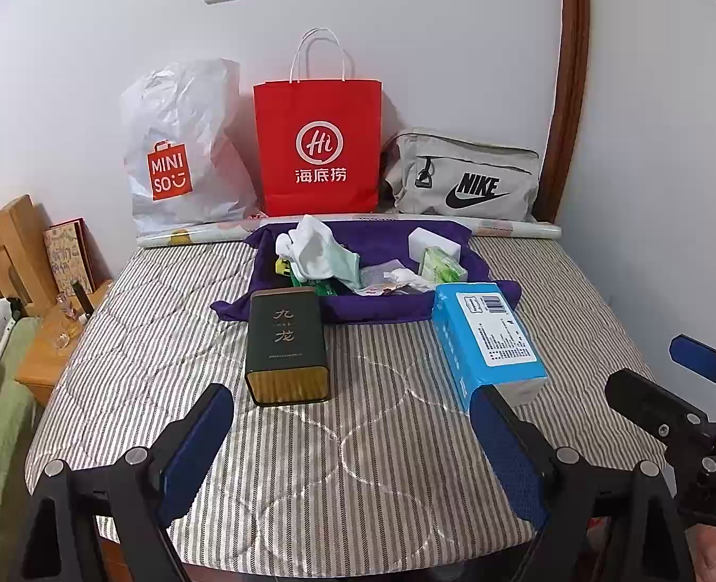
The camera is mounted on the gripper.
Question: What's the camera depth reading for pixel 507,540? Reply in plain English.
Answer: Pixel 507,540 has a depth from the camera of 211 mm.

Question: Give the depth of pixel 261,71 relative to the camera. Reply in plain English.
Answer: Relative to the camera, pixel 261,71 sits at a depth of 541 mm.

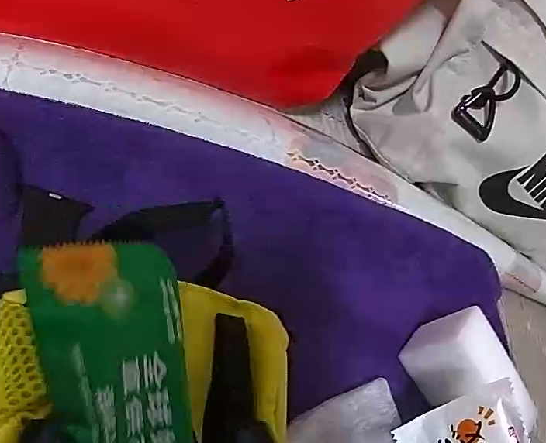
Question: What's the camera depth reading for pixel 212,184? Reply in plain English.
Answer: Pixel 212,184 has a depth from the camera of 205 mm.

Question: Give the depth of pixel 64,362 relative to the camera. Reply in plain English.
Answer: Relative to the camera, pixel 64,362 sits at a depth of 108 mm.

